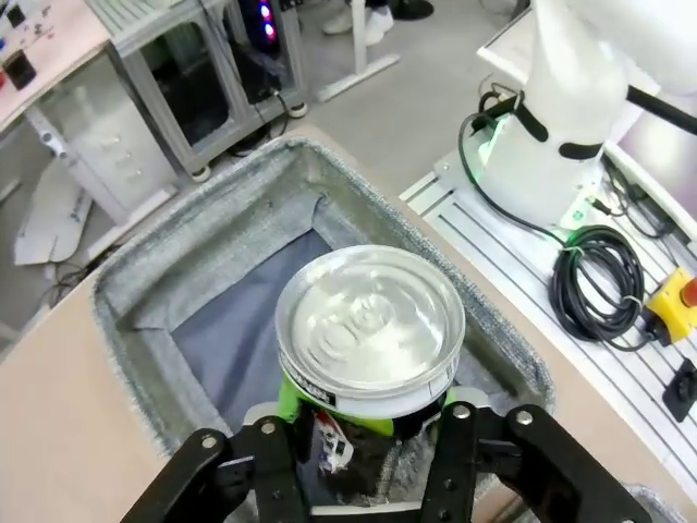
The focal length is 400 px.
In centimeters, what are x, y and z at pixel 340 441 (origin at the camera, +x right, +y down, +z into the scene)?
(-0.3, 5.6, 12.0)

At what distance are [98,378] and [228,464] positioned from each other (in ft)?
0.981

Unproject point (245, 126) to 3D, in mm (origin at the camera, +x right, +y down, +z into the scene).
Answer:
(-421, -573, 1503)

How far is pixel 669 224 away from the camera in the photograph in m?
0.479

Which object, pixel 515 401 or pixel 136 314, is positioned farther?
pixel 136 314

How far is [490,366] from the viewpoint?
277mm

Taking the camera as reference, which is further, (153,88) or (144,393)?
(153,88)

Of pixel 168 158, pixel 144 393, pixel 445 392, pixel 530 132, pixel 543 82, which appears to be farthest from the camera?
pixel 168 158

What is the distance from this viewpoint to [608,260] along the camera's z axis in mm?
453

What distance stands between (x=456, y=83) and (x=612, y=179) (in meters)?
1.383

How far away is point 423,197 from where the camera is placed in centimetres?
52.7

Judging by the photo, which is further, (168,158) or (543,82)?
(168,158)

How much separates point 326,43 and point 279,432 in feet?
7.054

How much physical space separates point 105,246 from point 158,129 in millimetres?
523

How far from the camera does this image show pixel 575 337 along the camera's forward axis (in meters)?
0.430

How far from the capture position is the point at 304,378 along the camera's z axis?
107mm

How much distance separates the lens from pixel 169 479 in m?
0.083

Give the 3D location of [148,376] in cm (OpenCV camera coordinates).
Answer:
(-15.6, 8.5, 27.3)

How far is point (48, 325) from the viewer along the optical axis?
1.094 feet

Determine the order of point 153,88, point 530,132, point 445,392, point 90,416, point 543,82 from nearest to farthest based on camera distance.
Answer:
point 445,392, point 90,416, point 543,82, point 530,132, point 153,88

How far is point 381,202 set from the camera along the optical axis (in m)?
0.273

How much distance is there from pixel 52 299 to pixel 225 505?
170.2cm

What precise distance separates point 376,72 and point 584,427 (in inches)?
71.15
